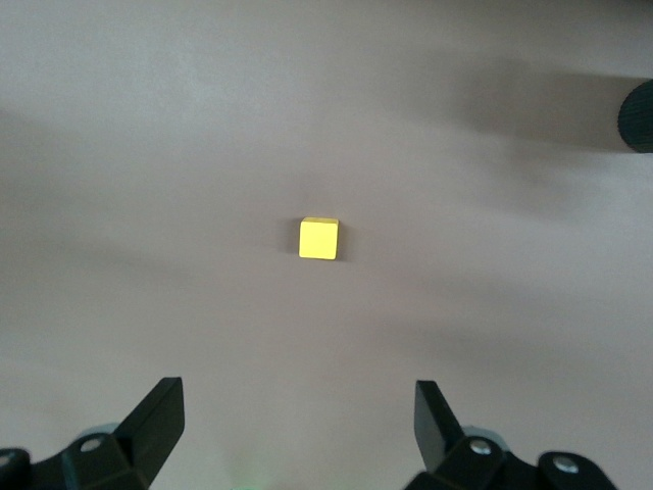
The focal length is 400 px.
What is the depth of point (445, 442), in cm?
11.4
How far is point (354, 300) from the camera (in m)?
0.60
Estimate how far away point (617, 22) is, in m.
0.50
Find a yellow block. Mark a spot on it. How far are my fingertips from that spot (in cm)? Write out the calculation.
Where the fingertips would meet: pixel (303, 390), depth ≈ 16.4 cm
Yellow block: pixel (318, 232), depth ≈ 53.0 cm
Ahead = object depth − fingertip depth = 53.0 − 16.4 = 36.6 cm
Right of the fingertips ≈ -0.3 cm
Down from the fingertips ≈ -7.9 cm
Distance = √(ahead² + right² + down²) = √(36.6² + (-0.3)² + (-7.9)²) = 37.4 cm
